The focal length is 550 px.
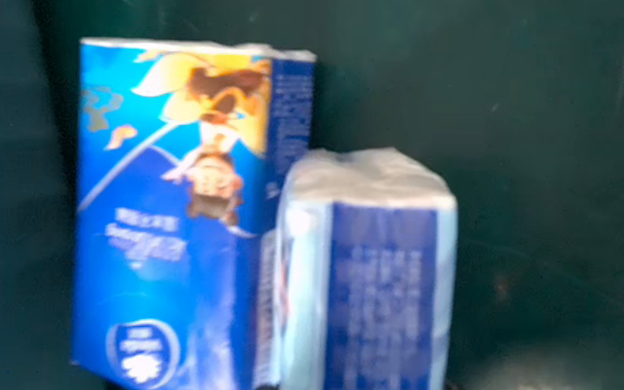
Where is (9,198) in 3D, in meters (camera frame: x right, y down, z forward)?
(-0.078, 0.000, 0.147)

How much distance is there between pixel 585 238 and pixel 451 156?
0.031 metres

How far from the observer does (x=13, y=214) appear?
5.79 inches

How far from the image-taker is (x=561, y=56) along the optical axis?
0.109 meters

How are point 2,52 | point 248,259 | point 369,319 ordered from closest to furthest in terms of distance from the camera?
point 369,319, point 248,259, point 2,52

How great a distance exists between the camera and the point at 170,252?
12.2cm

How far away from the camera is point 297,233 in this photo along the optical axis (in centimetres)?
7.7

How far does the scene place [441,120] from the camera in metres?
0.122

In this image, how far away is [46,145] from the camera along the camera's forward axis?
0.161m

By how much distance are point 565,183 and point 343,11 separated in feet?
0.204

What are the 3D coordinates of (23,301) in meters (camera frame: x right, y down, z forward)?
(-0.072, 0.024, 0.145)

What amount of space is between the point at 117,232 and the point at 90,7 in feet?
0.249

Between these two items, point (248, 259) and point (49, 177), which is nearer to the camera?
point (248, 259)

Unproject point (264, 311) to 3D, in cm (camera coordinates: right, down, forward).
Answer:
(-0.9, 2.2, 12.0)

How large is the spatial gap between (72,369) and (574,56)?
0.144 metres

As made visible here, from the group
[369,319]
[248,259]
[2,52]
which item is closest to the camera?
[369,319]

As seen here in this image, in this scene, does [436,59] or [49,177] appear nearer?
[436,59]

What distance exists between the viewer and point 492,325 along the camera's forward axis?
0.404ft

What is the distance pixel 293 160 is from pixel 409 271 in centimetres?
5.4

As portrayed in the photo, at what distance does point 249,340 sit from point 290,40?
0.221 ft

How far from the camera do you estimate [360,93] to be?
5.12 inches

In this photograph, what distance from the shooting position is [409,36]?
123mm
